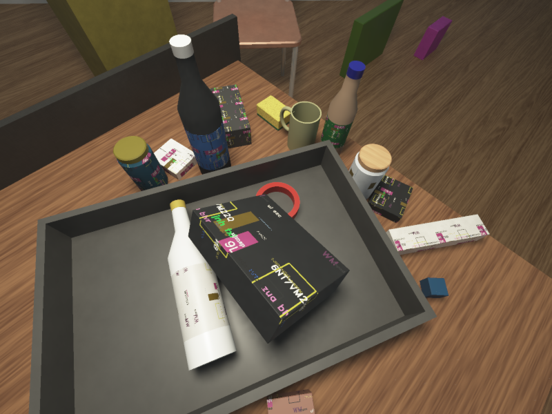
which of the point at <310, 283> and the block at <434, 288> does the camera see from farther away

block at <434, 288>

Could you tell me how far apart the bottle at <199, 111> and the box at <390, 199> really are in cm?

43.5

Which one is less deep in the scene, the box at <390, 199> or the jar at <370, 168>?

jar

